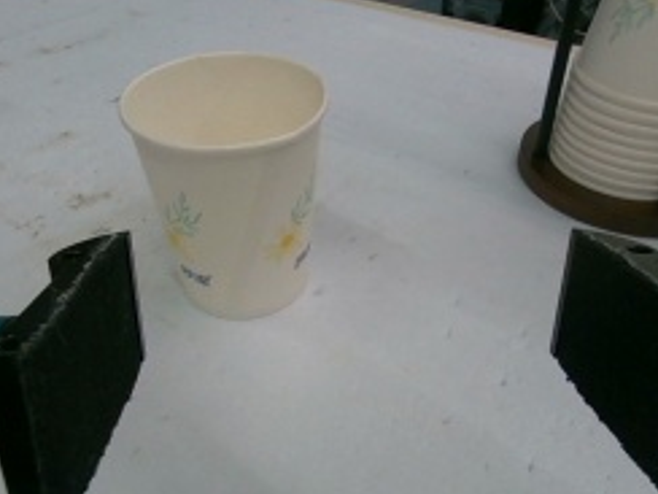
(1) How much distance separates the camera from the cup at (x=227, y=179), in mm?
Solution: Estimated at 178 millimeters.
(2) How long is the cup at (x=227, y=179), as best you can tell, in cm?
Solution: Somewhere around 9.6 centimeters.
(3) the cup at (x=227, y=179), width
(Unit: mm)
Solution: Close to 57 millimeters.
